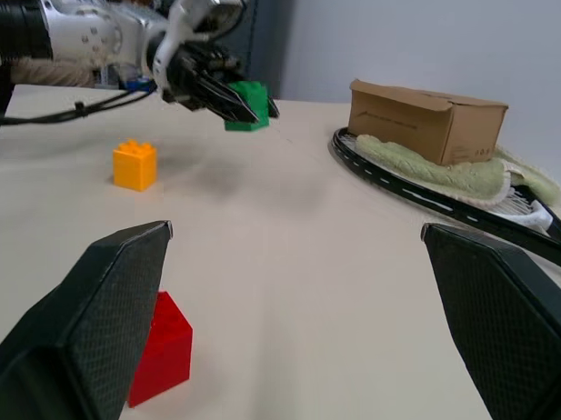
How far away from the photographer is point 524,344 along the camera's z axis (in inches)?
2.44

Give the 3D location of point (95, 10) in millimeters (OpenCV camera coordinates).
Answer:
(-163, -176, 312)

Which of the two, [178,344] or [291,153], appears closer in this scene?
[178,344]

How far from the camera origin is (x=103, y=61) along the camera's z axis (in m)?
0.33

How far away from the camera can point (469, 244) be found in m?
0.08

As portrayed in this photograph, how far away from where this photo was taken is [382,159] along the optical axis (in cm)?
47.5

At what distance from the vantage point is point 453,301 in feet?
0.28

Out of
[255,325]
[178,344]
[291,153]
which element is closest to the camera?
[178,344]

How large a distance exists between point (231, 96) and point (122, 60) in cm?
12.2

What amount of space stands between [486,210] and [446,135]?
0.12 metres

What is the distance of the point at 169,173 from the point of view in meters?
0.39

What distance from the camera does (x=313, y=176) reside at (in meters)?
0.46

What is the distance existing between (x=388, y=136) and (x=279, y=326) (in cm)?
43.0

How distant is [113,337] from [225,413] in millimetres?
124

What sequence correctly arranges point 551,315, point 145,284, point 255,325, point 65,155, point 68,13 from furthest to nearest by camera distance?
point 65,155, point 68,13, point 255,325, point 145,284, point 551,315

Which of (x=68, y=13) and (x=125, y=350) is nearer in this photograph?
(x=125, y=350)

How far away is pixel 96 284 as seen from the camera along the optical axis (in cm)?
6.1

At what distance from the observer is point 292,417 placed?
16.9cm

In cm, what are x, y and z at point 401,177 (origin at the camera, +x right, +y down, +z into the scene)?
(15.0, -4.0, 44.7)

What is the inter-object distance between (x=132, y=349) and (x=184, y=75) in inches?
11.50

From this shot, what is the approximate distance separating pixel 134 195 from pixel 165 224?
10.58 inches

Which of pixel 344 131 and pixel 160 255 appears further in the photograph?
pixel 344 131

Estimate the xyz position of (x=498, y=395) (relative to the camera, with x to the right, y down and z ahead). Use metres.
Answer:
(0.042, 0.035, 0.068)
